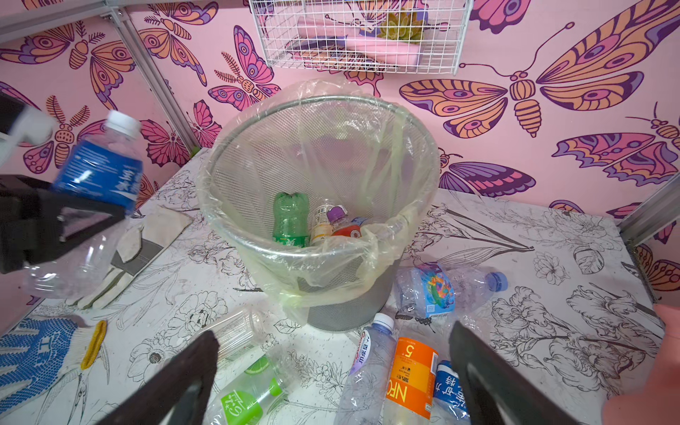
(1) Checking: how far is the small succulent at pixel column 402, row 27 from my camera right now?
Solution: I'd say 31 cm.
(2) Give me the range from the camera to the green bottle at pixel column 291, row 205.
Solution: The camera is 38 cm from the green bottle at pixel column 291, row 205.
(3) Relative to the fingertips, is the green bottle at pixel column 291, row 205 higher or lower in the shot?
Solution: In the shot, the green bottle at pixel column 291, row 205 appears higher than the fingertips.
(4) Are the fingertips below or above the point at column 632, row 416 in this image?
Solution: The fingertips appear above the point at column 632, row 416 in the image.
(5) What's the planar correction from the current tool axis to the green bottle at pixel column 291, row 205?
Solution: The in-plane displacement from the gripper axis to the green bottle at pixel column 291, row 205 amounts to 7 cm to the left and 8 cm down.
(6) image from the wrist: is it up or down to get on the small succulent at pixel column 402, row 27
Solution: The answer is up.
